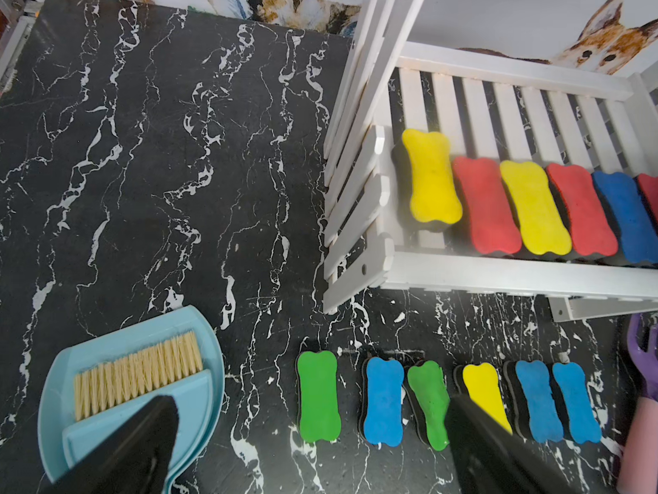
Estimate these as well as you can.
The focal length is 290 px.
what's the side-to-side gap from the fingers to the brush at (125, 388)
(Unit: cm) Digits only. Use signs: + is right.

-16.6

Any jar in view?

no

